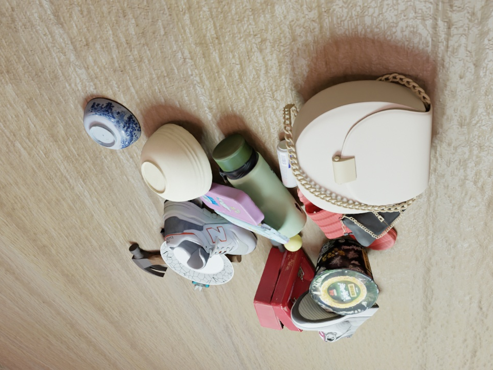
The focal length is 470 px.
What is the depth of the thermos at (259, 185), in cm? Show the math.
Edge pixels: (220, 141), (301, 231)
Actual size across the line of sight ≈ 22.7 cm
Apparent size = √((301 − 220)² + (231 − 141)²) = 121 px
Distance = focal length × actual size ÷ apparent size = 470 × 22.7 ÷ 121 = 88.2 cm
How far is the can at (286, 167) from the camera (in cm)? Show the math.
Edge pixels: (279, 141), (291, 188)
Actual size across the line of sight ≈ 8.6 cm
Apparent size = √((291 − 279)² + (188 − 141)²) = 49 px
Distance = focal length × actual size ÷ apparent size = 470 × 8.6 ÷ 49 = 82.5 cm
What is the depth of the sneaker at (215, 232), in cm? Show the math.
Edge pixels: (163, 204), (254, 250)
Actual size across the line of sight ≈ 21.8 cm
Apparent size = √((254 − 163)² + (250 − 204)²) = 102 px
Distance = focal length × actual size ÷ apparent size = 470 × 21.8 ÷ 102 = 100.5 cm
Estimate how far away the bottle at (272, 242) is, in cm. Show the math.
Edge pixels: (261, 223), (283, 252)
Actual size across the line of sight ≈ 7.9 cm
Apparent size = √((283 − 261)² + (252 − 223)²) = 36 px
Distance = focal length × actual size ÷ apparent size = 470 × 7.9 ÷ 36 = 103.1 cm
